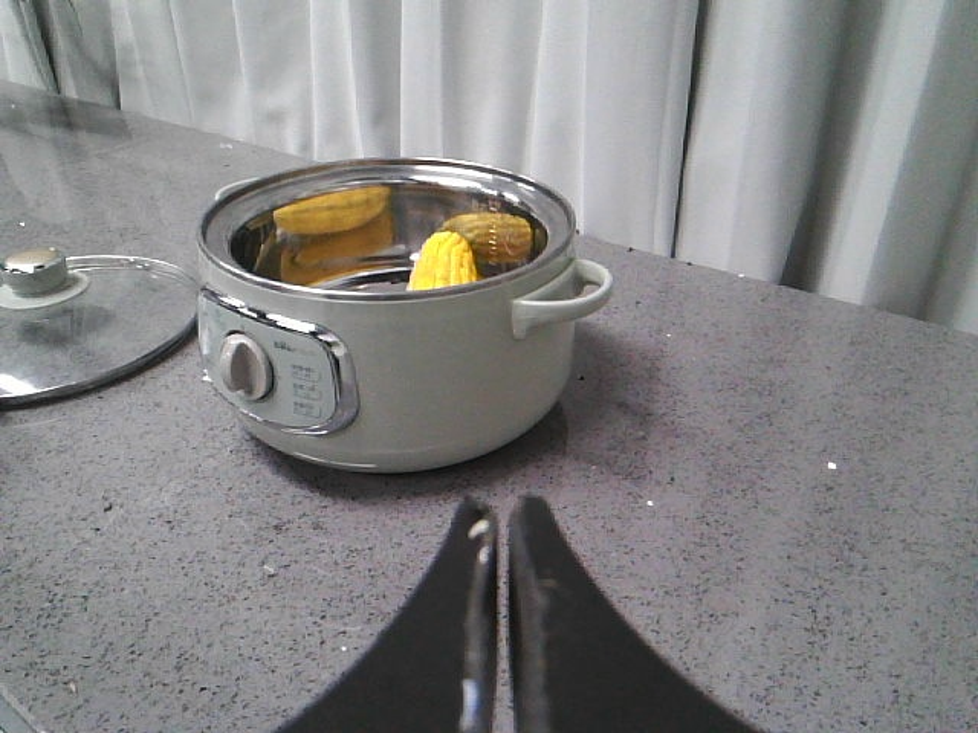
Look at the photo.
> If a horizontal line sweeps up the photo from its bottom edge, which would it touch first, the corn cob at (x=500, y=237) or the knob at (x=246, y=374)?
The knob
> If the knob and the corn cob traded places, would the corn cob end up to the right or left of the knob?
Left
> If a vertical line is drawn on the image halfway between the corn cob and the knob, is the knob to its left or right?
Left
> Suppose the length of the pot at (x=352, y=370) minus the length of the knob came out below zero. Must something have gone wrong?
Yes
> Would a photo of the pot at (x=352, y=370) taken from the same distance as one of the knob show it smaller?
No
